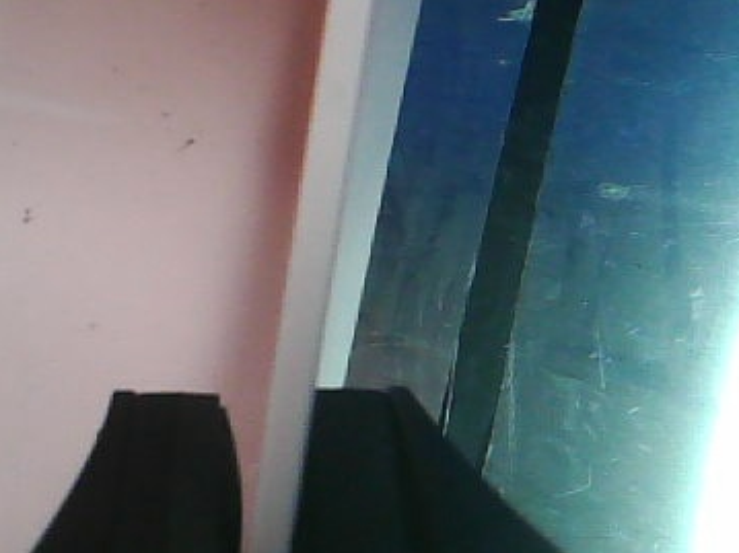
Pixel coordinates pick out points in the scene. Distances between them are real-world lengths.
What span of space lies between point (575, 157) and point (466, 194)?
1.56 inches

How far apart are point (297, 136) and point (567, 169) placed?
179mm

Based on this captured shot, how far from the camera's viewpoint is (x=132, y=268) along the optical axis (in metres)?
0.207

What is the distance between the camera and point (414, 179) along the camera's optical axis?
1.210 ft

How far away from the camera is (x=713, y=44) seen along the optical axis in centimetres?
37.5

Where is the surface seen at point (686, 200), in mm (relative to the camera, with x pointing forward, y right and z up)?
(357, 105, 26)

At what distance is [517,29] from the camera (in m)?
0.385

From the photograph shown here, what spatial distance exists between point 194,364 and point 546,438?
6.34 inches

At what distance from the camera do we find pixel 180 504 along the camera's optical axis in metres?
0.088

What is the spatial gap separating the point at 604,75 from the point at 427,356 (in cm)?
12.1

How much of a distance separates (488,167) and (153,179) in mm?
185

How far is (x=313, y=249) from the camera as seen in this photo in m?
0.108

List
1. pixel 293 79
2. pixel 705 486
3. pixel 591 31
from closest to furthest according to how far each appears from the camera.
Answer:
1. pixel 293 79
2. pixel 705 486
3. pixel 591 31

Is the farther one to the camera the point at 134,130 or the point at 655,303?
the point at 655,303

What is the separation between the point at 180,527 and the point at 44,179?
0.454ft

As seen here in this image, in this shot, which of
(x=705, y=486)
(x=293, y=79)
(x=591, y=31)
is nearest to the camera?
(x=293, y=79)

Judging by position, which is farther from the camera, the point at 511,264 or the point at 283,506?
the point at 511,264

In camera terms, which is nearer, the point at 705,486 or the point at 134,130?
the point at 134,130

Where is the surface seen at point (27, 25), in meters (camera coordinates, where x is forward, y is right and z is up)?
(0.204, -0.071, 0.052)

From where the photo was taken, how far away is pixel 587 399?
0.339 metres

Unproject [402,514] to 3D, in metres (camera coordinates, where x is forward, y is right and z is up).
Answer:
(0.090, 0.003, -0.020)

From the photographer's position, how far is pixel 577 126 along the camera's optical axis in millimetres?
369

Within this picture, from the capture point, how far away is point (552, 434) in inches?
13.24
